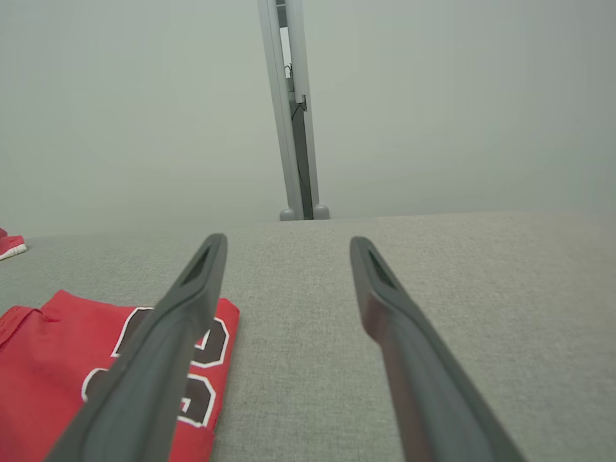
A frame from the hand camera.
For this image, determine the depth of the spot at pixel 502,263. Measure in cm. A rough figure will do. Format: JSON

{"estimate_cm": 30}

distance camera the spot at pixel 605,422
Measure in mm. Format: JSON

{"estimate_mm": 161}

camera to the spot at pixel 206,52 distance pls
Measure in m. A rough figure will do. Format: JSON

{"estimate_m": 0.65}

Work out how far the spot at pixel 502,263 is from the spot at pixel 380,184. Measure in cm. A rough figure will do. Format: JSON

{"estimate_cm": 46}

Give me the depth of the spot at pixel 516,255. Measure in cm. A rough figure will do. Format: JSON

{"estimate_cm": 31}

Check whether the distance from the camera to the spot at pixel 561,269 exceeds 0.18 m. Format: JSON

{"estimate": true}

